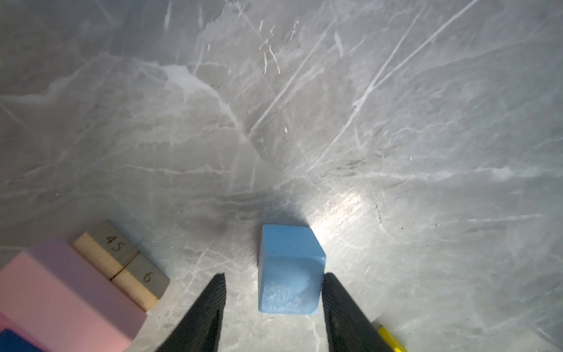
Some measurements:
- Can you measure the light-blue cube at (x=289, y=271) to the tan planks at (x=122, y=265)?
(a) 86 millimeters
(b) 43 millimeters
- (a)
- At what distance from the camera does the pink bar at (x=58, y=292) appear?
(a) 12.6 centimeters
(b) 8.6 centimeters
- (b)
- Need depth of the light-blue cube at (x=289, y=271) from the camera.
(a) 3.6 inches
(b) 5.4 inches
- (a)
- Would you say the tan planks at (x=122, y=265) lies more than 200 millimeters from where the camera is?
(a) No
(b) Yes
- (a)
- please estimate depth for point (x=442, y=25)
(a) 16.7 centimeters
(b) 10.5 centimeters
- (b)
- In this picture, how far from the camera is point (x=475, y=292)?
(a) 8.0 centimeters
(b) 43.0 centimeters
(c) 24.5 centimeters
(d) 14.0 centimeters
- (d)
